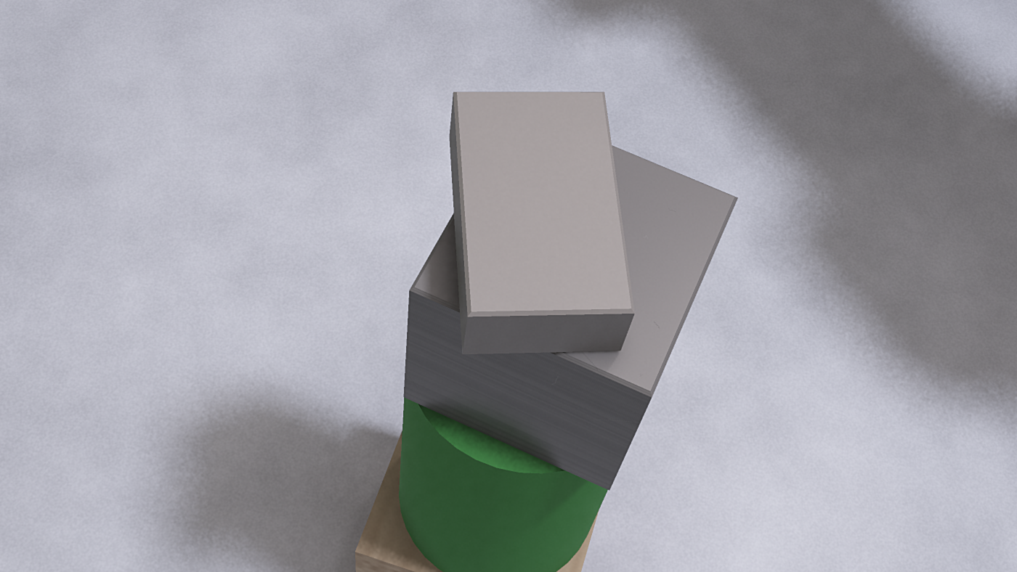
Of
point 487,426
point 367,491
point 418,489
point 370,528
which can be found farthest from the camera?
point 367,491

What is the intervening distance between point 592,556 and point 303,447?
8.5cm

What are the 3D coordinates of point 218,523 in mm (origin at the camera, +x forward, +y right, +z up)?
(342, -78, -64)

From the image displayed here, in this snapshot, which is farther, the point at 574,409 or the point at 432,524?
the point at 432,524

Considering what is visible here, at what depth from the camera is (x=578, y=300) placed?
18.4cm

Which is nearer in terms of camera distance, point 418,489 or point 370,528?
point 418,489

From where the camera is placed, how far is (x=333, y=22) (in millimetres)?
431

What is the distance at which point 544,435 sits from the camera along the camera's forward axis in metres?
0.219

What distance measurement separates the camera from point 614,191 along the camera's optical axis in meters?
0.194

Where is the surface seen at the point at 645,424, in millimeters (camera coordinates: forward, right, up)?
(368, 39, -40)

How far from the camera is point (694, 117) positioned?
0.426 metres

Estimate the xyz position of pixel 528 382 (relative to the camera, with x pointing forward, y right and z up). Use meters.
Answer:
(0.206, 0.003, -0.015)

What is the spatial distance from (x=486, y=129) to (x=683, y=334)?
0.199m

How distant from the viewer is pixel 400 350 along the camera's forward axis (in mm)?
373

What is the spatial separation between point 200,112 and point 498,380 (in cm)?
23.2

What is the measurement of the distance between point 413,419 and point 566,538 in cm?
5.1

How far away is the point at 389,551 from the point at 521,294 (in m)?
0.127

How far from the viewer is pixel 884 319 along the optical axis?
0.394 metres

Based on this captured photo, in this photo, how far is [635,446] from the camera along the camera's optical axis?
36.5 centimetres

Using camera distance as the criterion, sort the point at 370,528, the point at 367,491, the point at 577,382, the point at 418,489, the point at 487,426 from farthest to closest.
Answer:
1. the point at 367,491
2. the point at 370,528
3. the point at 418,489
4. the point at 487,426
5. the point at 577,382

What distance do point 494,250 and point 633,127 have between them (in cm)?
24.3

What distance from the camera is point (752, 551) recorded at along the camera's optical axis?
35.2 centimetres

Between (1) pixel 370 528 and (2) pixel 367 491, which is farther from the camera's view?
(2) pixel 367 491
